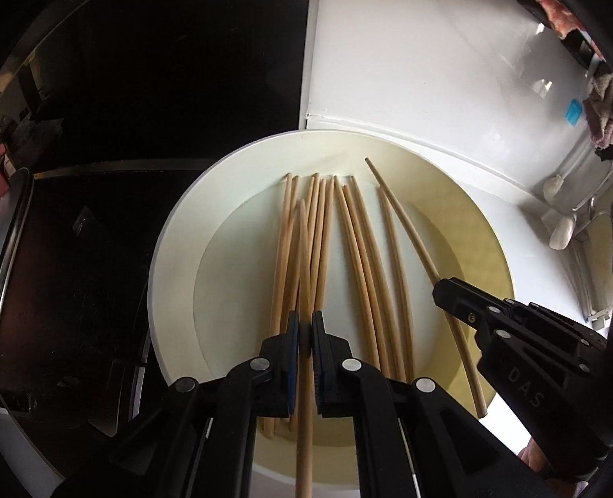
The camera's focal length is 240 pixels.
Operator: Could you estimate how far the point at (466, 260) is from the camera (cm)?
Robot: Around 20.9 centimetres.
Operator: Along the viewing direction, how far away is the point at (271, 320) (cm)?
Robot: Around 17.4 centimetres.
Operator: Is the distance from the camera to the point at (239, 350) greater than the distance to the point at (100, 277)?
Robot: No.
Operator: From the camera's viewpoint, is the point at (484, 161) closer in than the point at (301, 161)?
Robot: No.
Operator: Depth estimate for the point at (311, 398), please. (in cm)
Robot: Around 10.2 centimetres.
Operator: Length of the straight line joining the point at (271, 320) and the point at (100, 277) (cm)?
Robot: Around 21.0 centimetres.
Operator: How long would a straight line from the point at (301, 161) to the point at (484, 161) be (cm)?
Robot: Around 30.9 centimetres.
